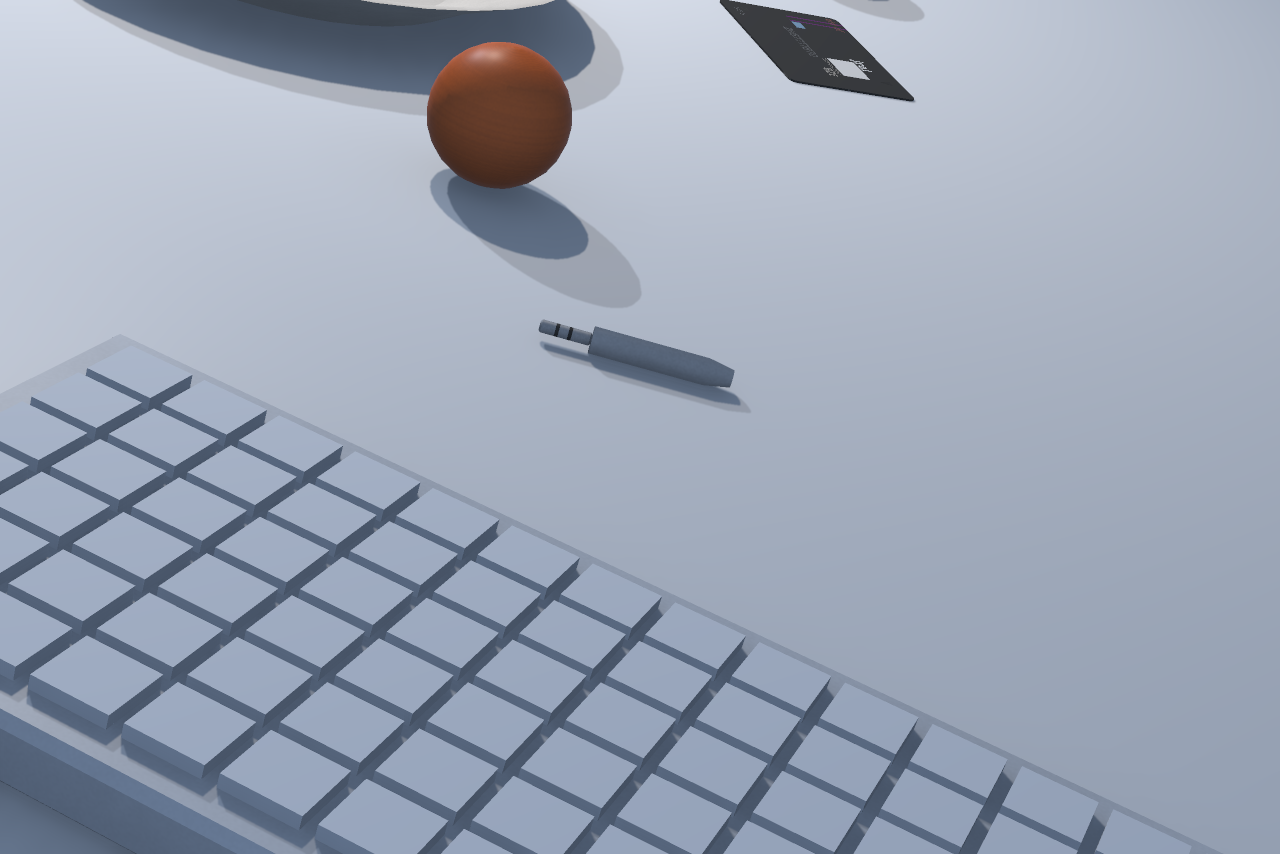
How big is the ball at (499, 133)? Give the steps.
Actual size ≈ 4.2 cm
Endpoints: (499, 42), (499, 188)
Apparent size = 188 - 42 = 146 px
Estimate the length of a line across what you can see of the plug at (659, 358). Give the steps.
Actual size ≈ 5.2 cm
Endpoints: (540, 325), (732, 378)
Apparent size = sqrt((732 - 540)^2 + (378 - 325)^2) = 199 px
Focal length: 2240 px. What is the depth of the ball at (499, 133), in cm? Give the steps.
Distance from the camera = focal length * actual size / apparent size = 2240 * 4.2 / 146 = 64.4 cm
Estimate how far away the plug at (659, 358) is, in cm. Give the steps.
Distance from the camera = focal length * actual size / apparent size = 2240 * 5.2 / 199 = 58.5 cm
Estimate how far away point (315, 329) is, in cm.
55.5
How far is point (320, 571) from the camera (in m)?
0.434
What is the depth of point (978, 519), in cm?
56.4
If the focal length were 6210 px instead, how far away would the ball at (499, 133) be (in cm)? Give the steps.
Distance from the camera = focal length * actual size / apparent size = 6210 * 4.2 / 146 = 178.6 cm
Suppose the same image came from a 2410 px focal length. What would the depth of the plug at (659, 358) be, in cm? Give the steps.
Distance from the camera = focal length * actual size / apparent size = 2410 * 5.2 / 199 = 63.0 cm
